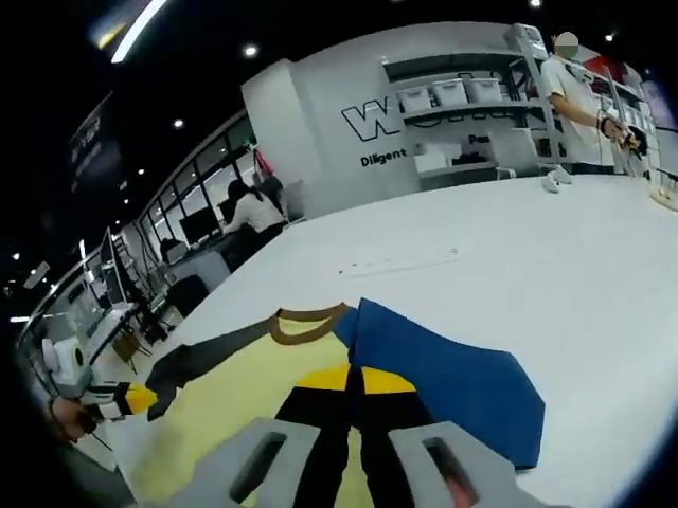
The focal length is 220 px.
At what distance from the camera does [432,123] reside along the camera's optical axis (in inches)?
78.64

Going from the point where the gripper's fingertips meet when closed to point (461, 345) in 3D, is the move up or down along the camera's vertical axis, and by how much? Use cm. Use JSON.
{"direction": "down", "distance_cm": 3.1}

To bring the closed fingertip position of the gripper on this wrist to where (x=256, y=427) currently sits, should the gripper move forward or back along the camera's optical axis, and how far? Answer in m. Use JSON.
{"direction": "back", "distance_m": 0.076}

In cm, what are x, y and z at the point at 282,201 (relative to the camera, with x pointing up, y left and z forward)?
(75.0, 82.8, 249.6)

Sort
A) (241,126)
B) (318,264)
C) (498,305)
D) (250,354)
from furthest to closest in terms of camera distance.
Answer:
1. (241,126)
2. (318,264)
3. (250,354)
4. (498,305)

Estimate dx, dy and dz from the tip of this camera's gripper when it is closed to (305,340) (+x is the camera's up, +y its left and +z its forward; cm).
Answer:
(-4.9, 7.5, 16.5)

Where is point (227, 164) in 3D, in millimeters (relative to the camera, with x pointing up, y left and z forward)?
(1771, 2204, 3220)

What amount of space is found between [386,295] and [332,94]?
2667 millimetres

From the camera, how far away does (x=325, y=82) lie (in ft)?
6.467

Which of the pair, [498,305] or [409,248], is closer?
[498,305]

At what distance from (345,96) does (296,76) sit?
684 millimetres

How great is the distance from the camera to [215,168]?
3.299 m

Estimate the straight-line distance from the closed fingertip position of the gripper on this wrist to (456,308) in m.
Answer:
0.181

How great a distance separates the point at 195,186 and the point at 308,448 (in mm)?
5028

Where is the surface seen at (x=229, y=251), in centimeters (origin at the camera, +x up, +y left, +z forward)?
(12.9, 118.8, 193.7)

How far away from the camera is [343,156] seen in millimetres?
2394

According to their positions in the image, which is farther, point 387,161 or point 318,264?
point 387,161

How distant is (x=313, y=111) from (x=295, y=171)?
0.798 m

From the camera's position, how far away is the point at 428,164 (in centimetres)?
171.0

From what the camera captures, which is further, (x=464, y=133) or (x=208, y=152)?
(x=208, y=152)

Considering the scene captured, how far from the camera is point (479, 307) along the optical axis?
9.70 inches

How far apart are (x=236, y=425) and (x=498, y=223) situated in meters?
0.593

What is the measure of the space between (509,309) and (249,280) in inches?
24.28

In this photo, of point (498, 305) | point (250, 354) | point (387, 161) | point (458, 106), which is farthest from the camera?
point (387, 161)

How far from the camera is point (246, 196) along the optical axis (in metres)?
1.867

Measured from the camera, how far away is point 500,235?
377mm

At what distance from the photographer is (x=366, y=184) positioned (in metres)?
1.185
